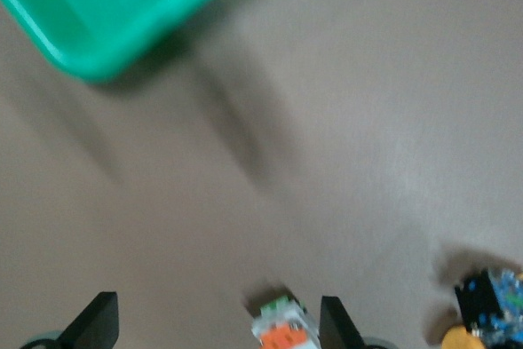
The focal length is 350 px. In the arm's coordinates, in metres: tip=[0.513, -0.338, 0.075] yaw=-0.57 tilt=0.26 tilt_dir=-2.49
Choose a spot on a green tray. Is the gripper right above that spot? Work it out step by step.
Green tray: pixel (91, 19)
Going straight down, the gripper lands at: (237, 237)
Offset right in the picture ≈ -0.080 m
Offset up in the picture ≈ 0.139 m
Picture right, in the arm's axes = (cos(yaw), sin(yaw)) = (cos(-0.57), sin(-0.57)) = (0.842, -0.540)
Picture up, in the arm's axes = (-sin(yaw), cos(yaw)) = (0.540, 0.842)
Move = offset right × picture right + offset up × picture up = -0.080 × (0.842, -0.540) + 0.139 × (0.540, 0.842) = (0.008, 0.160) m
New position = tip + move = (0.513, -0.338) + (0.008, 0.160) = (0.521, -0.178) m
Length of the move = √(0.008² + 0.160²) = 0.160 m
Lined up (within 0.02 m)? 0.160 ≥ 0.02, so no
